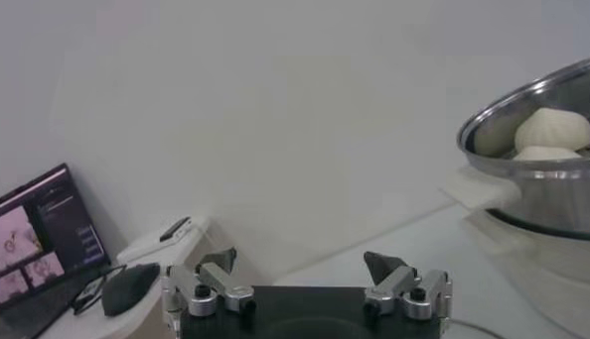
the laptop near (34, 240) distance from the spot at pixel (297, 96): 0.687 metres
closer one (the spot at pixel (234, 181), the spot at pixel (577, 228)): The spot at pixel (577, 228)
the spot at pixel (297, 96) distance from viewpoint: 0.645 metres
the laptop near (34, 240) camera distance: 0.733 metres
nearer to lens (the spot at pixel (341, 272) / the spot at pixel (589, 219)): The spot at pixel (589, 219)
